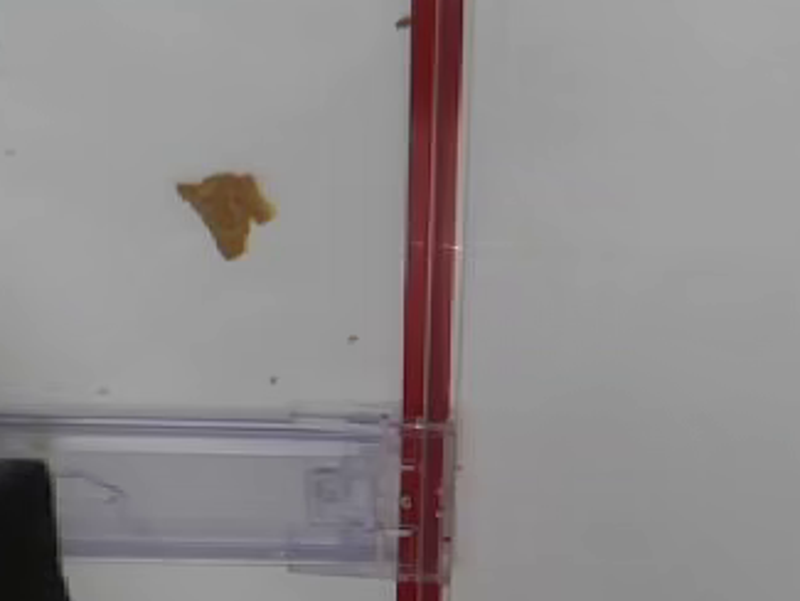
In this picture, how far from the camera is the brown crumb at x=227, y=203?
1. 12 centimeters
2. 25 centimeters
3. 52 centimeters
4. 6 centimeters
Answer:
2
